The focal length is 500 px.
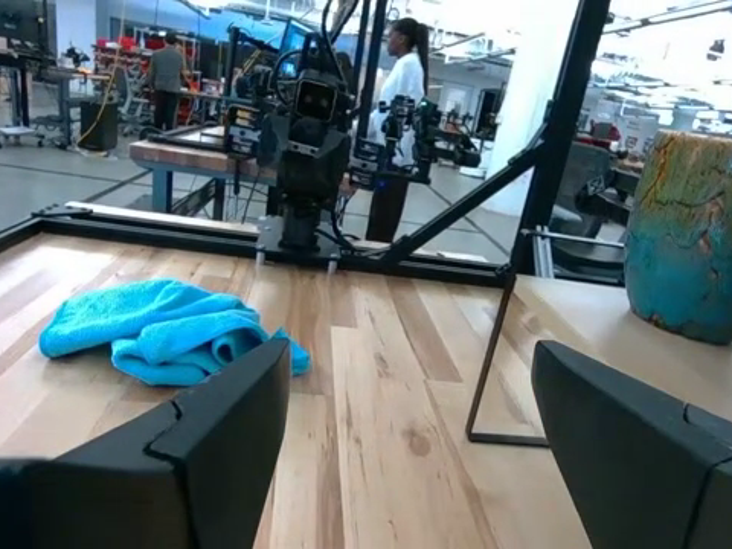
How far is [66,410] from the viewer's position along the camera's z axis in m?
0.367

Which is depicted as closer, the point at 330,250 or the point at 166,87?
the point at 330,250

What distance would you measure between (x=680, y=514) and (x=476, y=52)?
4.833m

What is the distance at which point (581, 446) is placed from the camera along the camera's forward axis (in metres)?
0.086

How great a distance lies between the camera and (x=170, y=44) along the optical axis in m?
4.732

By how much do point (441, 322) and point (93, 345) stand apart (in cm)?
39.7

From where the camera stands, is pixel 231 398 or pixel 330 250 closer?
pixel 231 398

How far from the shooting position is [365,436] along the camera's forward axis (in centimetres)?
39.5

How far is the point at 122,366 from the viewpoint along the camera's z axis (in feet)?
1.387

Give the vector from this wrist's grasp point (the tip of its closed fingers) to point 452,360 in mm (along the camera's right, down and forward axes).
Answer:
(83, 75, 435)

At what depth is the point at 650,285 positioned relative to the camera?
0.992 feet

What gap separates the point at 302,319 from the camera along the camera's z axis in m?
0.586

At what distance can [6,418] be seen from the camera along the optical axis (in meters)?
0.351

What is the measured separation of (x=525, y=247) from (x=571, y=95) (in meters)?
0.233

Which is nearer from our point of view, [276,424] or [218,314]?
[276,424]

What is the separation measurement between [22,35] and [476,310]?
576.5 centimetres

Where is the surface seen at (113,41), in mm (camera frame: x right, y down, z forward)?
(-2416, -2229, 4765)

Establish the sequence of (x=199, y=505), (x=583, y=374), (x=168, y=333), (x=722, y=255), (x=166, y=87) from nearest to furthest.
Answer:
(x=199, y=505) < (x=583, y=374) < (x=722, y=255) < (x=168, y=333) < (x=166, y=87)

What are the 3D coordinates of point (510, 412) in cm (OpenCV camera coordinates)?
(13.7, 13.1, 46.4)

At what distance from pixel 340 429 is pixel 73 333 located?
0.242 m

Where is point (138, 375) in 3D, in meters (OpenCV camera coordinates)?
(-0.191, 0.085, 0.416)

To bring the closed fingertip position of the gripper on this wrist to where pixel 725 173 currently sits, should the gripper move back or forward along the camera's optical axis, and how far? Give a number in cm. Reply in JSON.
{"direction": "forward", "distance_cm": 14.2}

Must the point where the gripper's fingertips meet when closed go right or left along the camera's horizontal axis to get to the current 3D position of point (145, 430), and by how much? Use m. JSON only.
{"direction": "left", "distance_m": 0.041}

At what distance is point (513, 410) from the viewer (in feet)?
1.536

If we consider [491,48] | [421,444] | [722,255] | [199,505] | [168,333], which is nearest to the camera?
[199,505]

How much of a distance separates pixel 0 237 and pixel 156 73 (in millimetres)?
4775

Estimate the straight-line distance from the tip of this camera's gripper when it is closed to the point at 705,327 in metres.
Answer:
0.261
